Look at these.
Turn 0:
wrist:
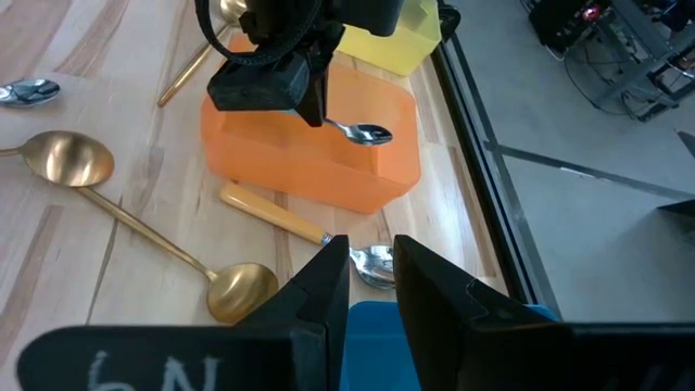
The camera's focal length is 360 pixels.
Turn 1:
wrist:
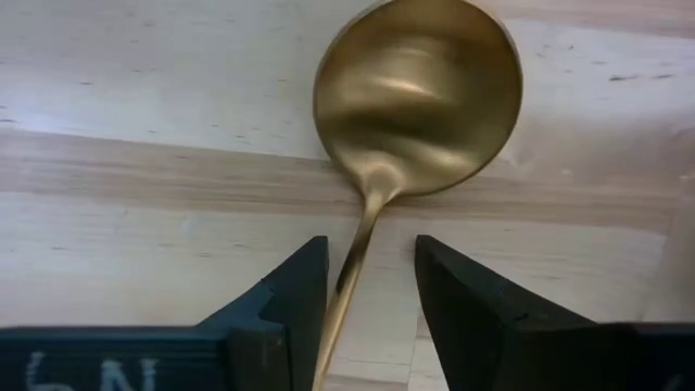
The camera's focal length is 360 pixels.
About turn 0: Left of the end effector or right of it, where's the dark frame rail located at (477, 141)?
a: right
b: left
a
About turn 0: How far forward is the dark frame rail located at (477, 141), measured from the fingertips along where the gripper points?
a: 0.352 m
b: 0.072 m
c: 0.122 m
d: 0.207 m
a
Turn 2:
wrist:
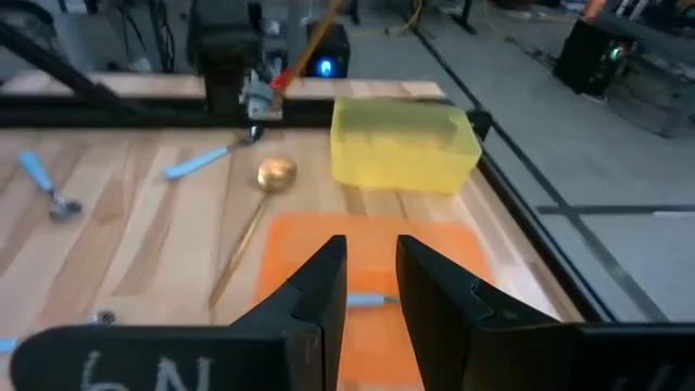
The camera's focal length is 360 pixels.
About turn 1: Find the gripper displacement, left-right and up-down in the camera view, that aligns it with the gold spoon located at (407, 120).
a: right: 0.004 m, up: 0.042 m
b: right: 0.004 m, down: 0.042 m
a
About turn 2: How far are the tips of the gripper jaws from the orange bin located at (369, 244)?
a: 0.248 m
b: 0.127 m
a
